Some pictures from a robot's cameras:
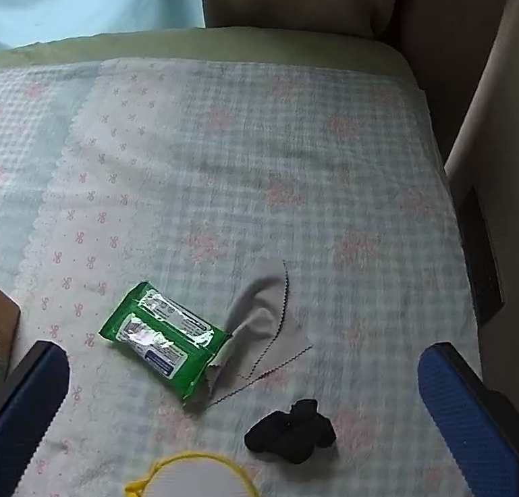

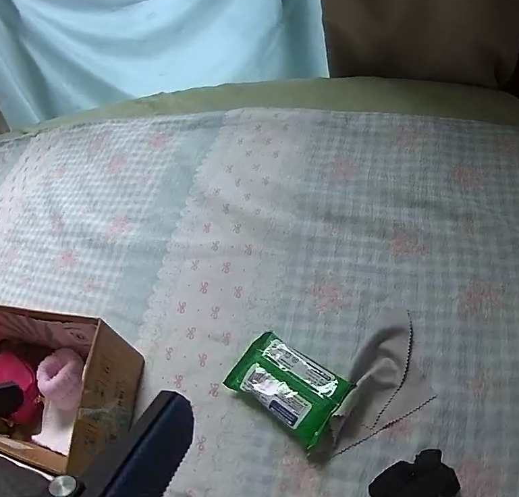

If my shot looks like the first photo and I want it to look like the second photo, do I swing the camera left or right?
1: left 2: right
1
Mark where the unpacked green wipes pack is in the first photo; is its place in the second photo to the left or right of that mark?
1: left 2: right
2
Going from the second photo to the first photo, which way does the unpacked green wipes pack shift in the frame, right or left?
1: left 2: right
1
